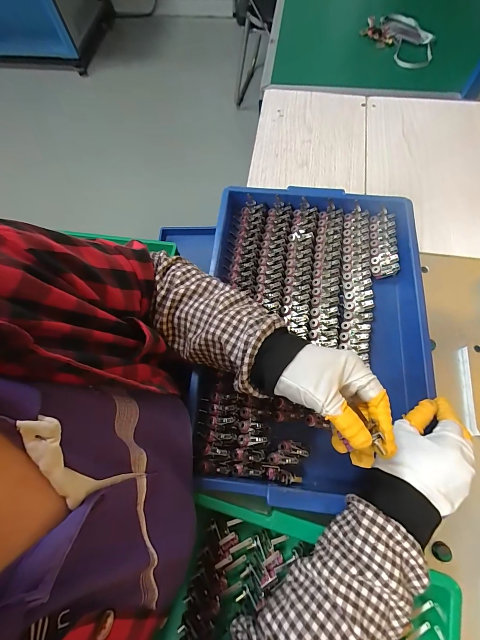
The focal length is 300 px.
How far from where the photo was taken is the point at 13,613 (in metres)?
0.130

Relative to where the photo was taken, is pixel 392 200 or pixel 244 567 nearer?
pixel 244 567

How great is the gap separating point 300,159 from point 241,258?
246 millimetres

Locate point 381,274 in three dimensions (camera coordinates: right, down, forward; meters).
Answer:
(0.209, -0.067, 0.439)

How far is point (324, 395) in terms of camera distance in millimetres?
244

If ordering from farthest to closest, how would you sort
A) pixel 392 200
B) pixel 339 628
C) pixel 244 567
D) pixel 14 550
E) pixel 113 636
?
pixel 392 200 > pixel 244 567 > pixel 339 628 > pixel 113 636 > pixel 14 550

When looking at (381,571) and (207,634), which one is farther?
(207,634)

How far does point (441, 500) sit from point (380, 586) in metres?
0.093

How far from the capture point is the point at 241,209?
1.573ft

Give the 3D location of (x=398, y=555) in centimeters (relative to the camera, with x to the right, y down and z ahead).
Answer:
(13.3, 19.7, 24.9)

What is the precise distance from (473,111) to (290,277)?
0.504m

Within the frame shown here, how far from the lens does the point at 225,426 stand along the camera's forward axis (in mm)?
360

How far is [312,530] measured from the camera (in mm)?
300

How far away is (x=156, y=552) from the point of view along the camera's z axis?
224mm

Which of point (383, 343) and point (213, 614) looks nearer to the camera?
point (213, 614)

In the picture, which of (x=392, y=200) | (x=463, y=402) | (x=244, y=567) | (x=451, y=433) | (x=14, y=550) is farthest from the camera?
(x=392, y=200)

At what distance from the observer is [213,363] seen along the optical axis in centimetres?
33.5

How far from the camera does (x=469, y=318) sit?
0.432 metres

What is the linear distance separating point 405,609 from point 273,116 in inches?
29.05

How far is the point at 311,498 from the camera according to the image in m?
0.316

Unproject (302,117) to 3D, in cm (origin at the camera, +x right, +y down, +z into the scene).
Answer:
(12.2, -39.4, 58.1)

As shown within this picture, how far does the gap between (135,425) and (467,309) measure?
1.554ft

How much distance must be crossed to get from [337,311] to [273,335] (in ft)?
0.550
